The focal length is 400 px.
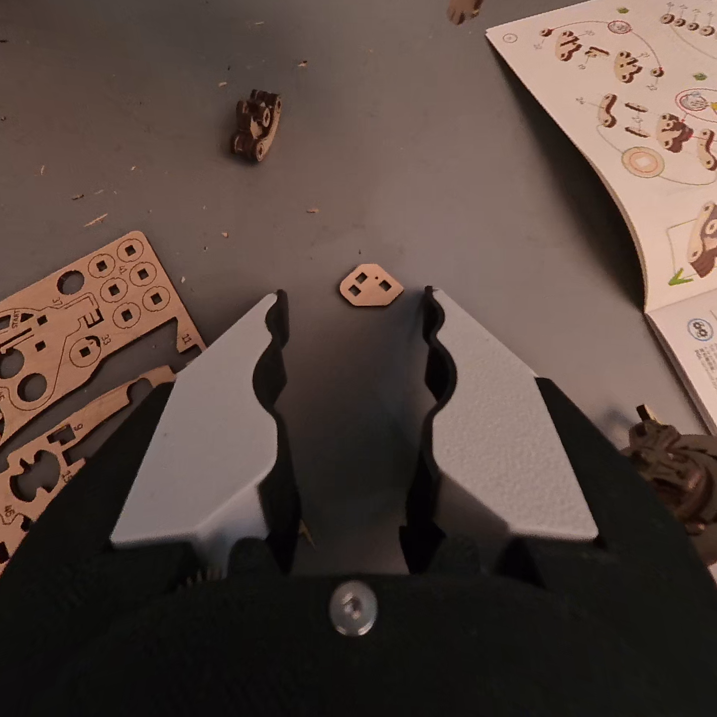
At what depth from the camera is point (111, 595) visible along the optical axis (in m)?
0.058

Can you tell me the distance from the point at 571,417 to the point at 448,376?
0.027 m

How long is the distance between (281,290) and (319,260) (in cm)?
2.3

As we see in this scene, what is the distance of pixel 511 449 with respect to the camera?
77 millimetres

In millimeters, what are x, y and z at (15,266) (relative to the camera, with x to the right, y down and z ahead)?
(-136, -37, 159)

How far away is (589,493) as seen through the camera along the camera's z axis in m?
0.069

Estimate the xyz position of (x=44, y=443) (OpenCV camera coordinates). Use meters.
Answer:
(-0.107, 0.028, 0.141)

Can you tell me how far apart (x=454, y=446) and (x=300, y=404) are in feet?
0.262

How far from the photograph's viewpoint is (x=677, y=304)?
15.2 centimetres

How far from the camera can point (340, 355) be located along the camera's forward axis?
150 millimetres

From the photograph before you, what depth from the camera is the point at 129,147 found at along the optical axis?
0.554 feet

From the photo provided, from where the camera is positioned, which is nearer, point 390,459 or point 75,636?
point 75,636

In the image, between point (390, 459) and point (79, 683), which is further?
point (390, 459)

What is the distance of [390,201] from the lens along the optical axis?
0.532 ft

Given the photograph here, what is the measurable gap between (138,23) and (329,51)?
9.4cm

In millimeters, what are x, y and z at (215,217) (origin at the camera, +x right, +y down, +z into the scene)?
(-59, -59, 162)

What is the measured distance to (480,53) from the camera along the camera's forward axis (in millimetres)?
176

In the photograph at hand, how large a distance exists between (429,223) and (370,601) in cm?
13.9

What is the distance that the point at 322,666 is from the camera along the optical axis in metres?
0.048
